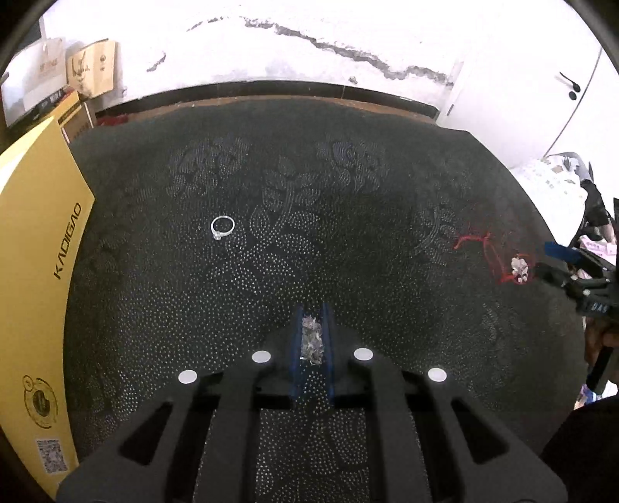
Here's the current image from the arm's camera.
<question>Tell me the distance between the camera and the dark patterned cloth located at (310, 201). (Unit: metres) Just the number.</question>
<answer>0.198</answer>
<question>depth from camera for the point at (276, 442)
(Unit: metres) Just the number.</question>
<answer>0.102</answer>
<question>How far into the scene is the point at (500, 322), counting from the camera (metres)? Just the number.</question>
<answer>0.167</answer>
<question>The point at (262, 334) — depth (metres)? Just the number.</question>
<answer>0.137</answer>
